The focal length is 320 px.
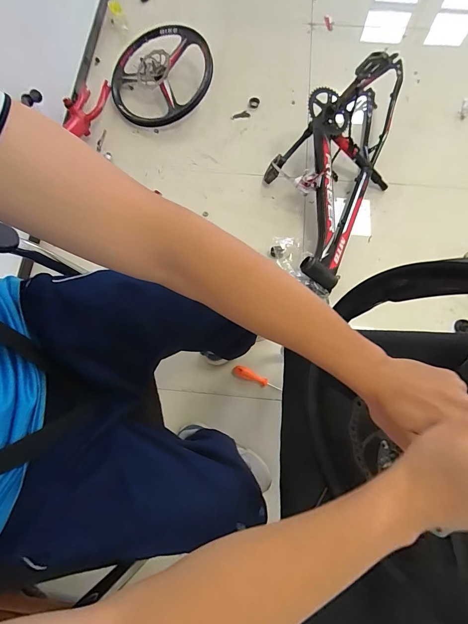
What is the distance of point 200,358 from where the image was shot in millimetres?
998

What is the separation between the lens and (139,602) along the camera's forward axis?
227mm

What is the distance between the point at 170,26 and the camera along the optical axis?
1.246 m

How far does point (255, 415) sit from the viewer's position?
970mm

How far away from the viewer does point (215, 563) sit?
0.791 feet

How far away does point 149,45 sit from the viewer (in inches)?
49.80

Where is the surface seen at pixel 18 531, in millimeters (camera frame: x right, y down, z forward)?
(-273, 278, 407)

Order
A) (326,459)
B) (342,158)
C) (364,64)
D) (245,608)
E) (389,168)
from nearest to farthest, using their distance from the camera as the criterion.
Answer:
(245,608) → (326,459) → (364,64) → (342,158) → (389,168)

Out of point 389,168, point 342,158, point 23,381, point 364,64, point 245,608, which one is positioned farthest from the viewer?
point 389,168

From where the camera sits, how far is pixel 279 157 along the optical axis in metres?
1.174

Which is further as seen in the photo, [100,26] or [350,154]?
[100,26]

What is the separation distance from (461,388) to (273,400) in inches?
27.81

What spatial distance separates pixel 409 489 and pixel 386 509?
2.3cm

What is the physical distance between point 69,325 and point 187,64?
1418 millimetres

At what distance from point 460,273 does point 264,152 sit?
1.112m

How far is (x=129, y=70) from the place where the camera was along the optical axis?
4.280 feet

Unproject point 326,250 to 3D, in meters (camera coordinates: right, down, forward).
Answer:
(0.303, -0.202, 1.049)

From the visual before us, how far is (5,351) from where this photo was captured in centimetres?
40.9

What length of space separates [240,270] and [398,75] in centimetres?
138.7

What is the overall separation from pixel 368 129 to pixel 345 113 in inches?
13.25

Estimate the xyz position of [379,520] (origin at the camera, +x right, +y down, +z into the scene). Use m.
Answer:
(0.103, 0.149, 0.229)

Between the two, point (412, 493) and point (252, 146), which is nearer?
point (412, 493)

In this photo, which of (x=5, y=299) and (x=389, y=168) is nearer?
(x=5, y=299)
